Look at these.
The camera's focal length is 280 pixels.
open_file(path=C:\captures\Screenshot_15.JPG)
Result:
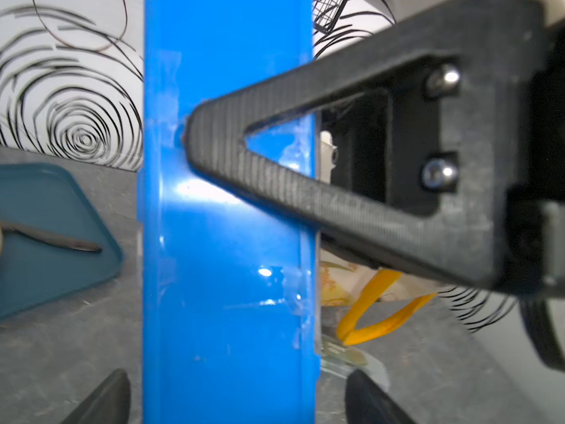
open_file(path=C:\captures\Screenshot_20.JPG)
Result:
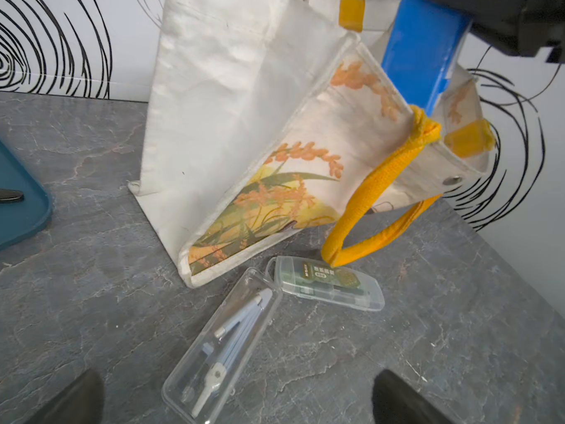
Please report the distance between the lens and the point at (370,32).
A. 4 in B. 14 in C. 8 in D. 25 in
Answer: B.
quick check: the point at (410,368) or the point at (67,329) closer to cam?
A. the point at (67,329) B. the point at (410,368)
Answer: A.
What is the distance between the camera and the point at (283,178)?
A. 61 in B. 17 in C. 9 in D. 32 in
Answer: C.
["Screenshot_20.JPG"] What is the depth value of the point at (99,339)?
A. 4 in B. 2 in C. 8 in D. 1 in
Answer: C.
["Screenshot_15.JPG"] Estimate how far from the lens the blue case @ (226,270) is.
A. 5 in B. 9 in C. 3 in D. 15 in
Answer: C.
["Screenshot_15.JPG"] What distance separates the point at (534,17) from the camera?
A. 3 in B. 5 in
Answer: A.
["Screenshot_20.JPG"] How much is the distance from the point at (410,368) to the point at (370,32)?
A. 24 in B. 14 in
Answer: B.
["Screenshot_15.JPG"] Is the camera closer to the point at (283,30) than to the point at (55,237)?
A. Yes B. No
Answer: A.
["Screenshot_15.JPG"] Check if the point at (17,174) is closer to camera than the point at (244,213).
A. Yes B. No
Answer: B.
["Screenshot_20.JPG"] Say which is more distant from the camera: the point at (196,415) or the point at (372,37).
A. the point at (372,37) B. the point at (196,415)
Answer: A.
